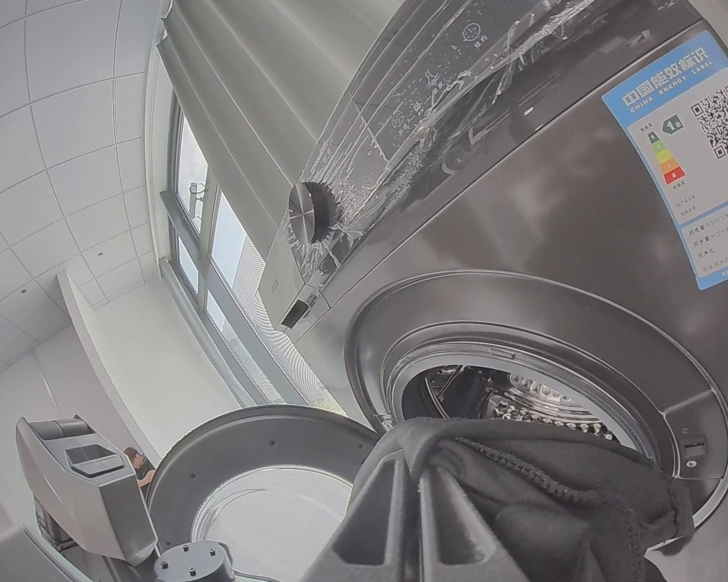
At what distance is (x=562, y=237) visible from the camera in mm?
128

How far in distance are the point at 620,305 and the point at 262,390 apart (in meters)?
3.58

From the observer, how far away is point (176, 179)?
242.3 cm

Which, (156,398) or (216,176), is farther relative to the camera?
(156,398)

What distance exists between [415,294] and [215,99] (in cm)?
131.5

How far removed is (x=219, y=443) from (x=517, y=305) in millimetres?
406

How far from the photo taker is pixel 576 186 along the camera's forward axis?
0.11 metres

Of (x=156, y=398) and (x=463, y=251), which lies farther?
(x=156, y=398)

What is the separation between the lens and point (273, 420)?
1.217 feet

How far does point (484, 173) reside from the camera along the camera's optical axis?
0.14 m

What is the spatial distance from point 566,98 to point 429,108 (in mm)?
74

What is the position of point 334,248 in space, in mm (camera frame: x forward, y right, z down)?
(263, -28, -39)

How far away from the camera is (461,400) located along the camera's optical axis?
537 millimetres

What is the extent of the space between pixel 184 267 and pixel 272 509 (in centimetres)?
380.6

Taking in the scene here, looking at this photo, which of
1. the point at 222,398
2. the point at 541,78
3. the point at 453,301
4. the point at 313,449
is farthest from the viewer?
the point at 222,398

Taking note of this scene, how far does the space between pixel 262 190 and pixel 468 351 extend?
3.387 feet

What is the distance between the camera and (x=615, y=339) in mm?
129

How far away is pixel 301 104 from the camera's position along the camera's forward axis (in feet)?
2.53

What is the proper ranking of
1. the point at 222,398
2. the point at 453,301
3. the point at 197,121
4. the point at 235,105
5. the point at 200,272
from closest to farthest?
the point at 453,301, the point at 235,105, the point at 197,121, the point at 200,272, the point at 222,398

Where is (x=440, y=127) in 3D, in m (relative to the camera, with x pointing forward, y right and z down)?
(0.142, 0.040, -0.093)

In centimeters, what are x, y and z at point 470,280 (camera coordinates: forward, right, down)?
(19.0, 7.4, -0.8)

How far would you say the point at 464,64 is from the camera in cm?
11.7

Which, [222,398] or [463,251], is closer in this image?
[463,251]
